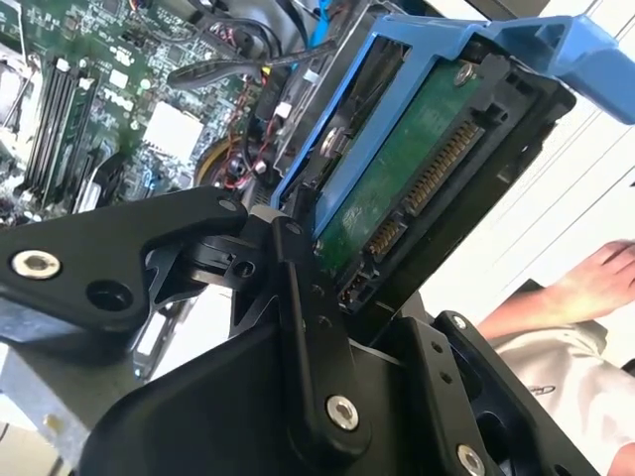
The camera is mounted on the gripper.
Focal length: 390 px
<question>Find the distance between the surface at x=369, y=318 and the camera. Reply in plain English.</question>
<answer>The camera is 113 millimeters from the surface at x=369, y=318.</answer>
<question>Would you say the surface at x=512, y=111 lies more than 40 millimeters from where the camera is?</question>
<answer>yes</answer>
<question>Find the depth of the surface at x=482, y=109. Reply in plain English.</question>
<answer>The surface at x=482, y=109 sits about 87 millimeters away.</answer>
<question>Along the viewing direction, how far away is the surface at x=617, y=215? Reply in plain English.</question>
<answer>Roughly 555 millimeters.</answer>
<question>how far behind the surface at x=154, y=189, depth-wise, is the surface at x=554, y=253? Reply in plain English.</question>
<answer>It's 69 millimeters farther away.</answer>
